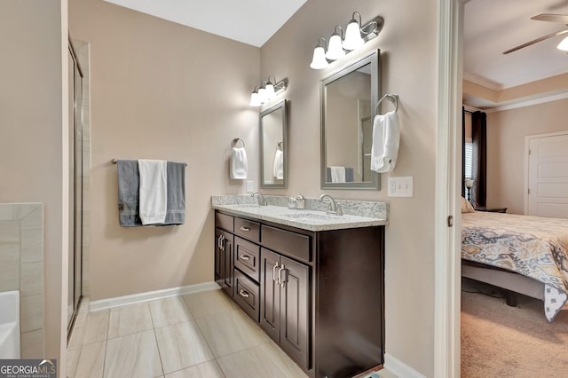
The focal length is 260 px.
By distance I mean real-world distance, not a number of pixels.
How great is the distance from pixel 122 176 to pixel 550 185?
20.3ft

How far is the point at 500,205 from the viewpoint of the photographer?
16.3ft

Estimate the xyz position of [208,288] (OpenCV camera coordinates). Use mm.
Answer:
(-804, 1058, 2791)

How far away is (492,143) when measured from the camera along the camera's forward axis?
5.09m

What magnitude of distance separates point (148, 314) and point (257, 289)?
1.07 meters

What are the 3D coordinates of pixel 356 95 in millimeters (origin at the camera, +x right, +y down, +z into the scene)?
(508, -657, 1850)

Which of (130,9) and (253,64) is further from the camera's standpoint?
(253,64)

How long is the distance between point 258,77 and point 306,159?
1.38m

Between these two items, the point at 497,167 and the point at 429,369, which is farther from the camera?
the point at 497,167

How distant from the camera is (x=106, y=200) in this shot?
236 cm

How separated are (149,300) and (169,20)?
8.94ft

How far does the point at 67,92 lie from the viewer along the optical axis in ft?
3.52

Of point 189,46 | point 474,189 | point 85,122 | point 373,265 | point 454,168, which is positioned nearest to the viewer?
point 454,168

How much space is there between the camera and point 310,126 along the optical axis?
232 cm

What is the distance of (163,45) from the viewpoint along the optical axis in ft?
8.48

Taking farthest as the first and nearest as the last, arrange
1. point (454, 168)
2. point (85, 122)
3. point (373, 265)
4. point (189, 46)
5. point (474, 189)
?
1. point (474, 189)
2. point (189, 46)
3. point (85, 122)
4. point (373, 265)
5. point (454, 168)

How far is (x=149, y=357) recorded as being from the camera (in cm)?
166

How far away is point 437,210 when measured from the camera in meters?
1.34

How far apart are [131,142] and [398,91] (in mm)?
2270

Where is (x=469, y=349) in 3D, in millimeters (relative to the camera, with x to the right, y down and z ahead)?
(1258, 1084, 1783)

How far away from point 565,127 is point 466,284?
336 cm

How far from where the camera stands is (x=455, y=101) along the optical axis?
132 centimetres

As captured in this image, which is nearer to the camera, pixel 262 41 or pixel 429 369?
pixel 429 369
